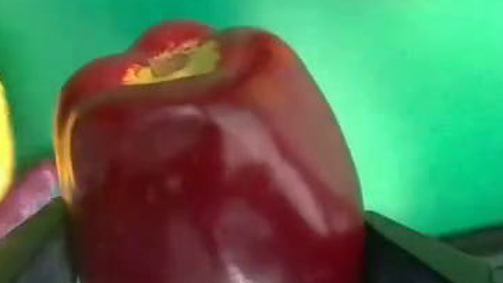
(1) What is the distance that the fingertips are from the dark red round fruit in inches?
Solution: 1.4 inches
